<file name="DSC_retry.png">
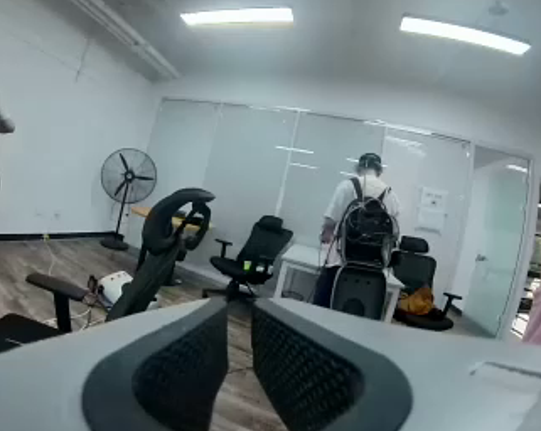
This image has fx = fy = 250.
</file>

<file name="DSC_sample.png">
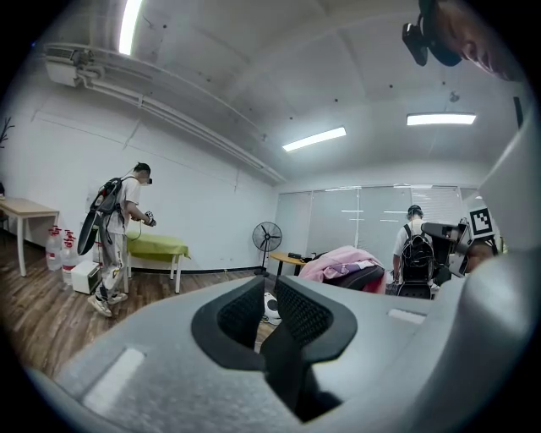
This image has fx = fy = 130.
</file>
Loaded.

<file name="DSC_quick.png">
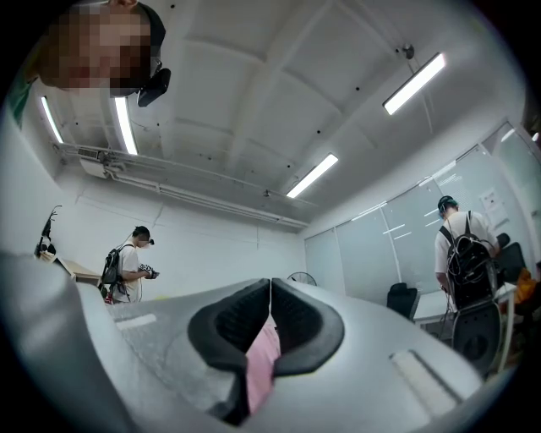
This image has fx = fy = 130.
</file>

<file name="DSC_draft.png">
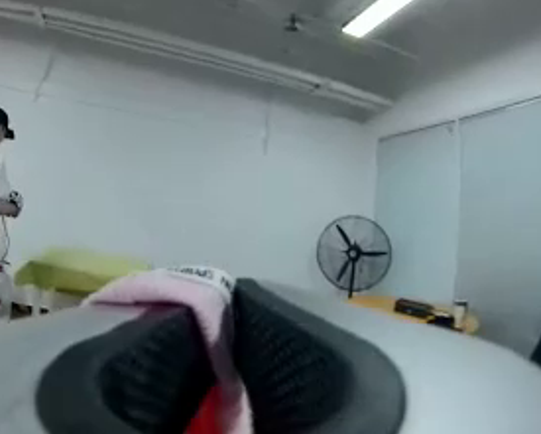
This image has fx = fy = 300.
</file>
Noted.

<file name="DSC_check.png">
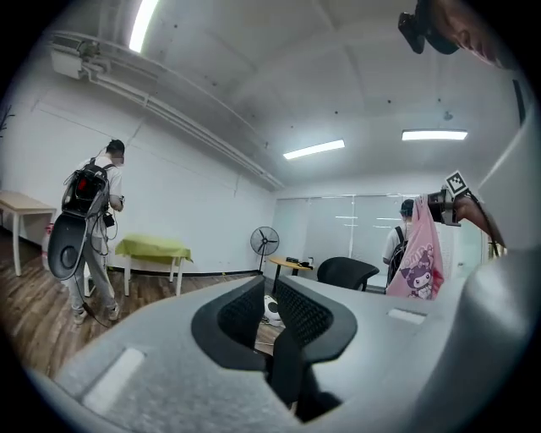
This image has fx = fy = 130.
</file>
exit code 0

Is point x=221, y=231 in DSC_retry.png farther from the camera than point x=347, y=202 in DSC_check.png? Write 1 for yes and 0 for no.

1

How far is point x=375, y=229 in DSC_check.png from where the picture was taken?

About 2.25 metres

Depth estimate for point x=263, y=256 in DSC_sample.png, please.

About 3.55 metres

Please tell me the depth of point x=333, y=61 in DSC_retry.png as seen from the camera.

About 3.19 metres

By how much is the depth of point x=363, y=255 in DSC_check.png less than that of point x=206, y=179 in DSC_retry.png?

1.17 metres

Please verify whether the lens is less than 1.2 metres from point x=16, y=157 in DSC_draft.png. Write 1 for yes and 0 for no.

0

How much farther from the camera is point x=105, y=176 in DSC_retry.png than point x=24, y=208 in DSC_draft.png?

0.73 metres

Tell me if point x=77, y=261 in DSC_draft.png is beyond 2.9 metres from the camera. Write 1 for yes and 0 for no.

0

